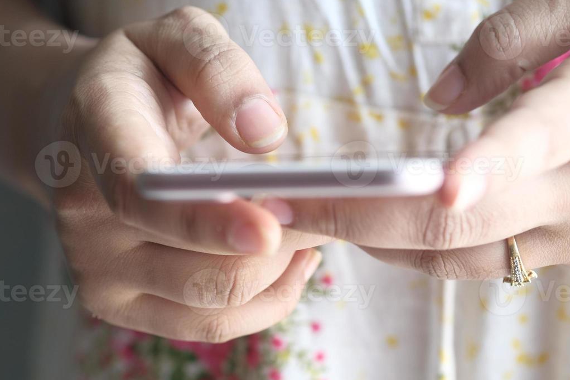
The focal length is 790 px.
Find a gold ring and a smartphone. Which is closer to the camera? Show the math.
Gold ring: at (517, 267), depth ~ 22.2 cm
Smartphone: at (294, 179), depth ~ 16.9 cm
Comparison: 16.9 < 22.2
Answer: smartphone
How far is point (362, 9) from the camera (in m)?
0.283
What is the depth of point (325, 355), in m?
0.304
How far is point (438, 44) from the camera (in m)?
0.280
